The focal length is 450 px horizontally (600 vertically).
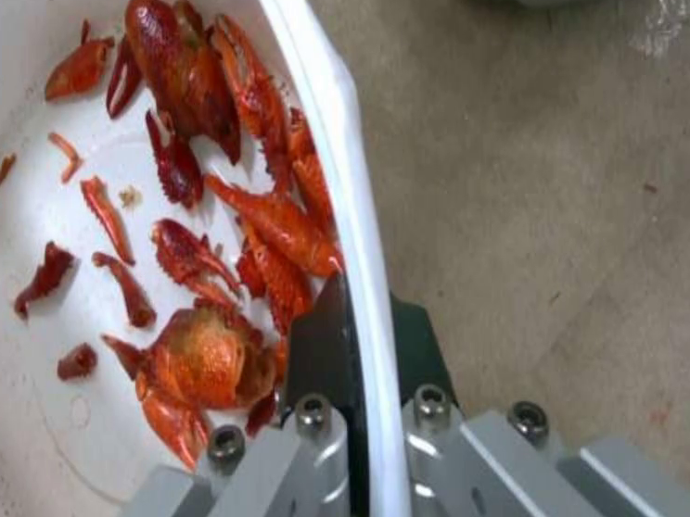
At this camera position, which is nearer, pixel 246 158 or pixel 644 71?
pixel 246 158

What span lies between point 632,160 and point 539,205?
0.131m

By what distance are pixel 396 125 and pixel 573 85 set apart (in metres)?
0.268

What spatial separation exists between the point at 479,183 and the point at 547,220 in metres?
0.108

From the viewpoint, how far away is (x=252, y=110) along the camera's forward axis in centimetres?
16.8

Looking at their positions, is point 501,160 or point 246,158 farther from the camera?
point 501,160

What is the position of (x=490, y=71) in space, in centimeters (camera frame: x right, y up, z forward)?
(22.9, 22.3, 74.1)

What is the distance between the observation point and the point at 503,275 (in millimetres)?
735

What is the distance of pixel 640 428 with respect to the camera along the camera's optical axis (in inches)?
26.89

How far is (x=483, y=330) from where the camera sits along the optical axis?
74.0cm

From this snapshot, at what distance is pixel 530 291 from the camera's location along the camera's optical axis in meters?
0.724

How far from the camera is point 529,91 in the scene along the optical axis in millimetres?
726

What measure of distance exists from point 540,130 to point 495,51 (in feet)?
0.384

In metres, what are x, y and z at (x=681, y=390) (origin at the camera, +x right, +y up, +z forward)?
(0.473, -0.140, 0.673)

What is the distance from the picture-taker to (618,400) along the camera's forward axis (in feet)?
2.269

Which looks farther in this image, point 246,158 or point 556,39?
point 556,39

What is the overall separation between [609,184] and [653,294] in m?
0.132

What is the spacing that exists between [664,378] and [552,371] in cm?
14.5

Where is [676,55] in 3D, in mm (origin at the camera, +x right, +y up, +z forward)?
(463, 214, 669)

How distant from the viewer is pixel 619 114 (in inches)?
27.22

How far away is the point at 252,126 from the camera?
0.170 m
